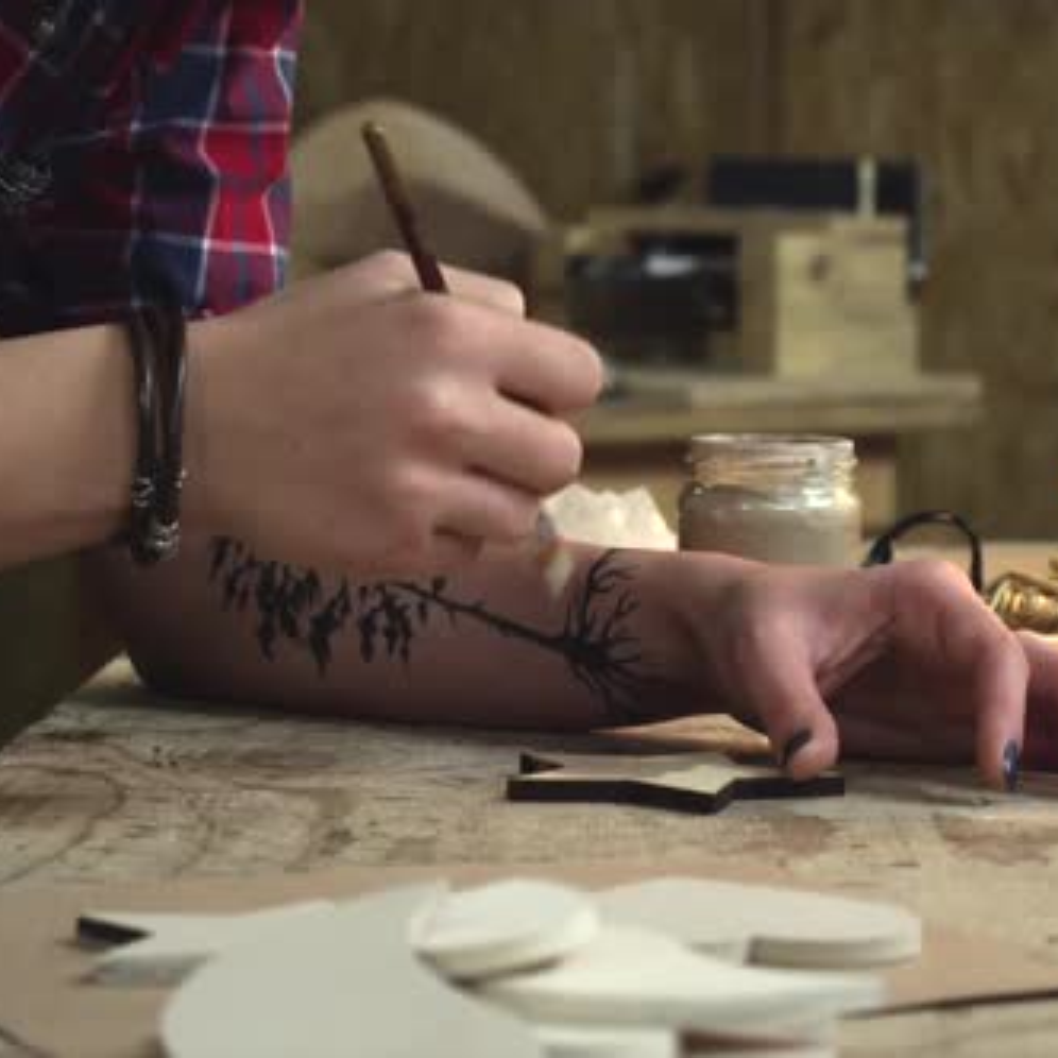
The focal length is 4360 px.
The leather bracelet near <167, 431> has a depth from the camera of 46.9 inches.
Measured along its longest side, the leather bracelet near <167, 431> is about 2.7 inches.
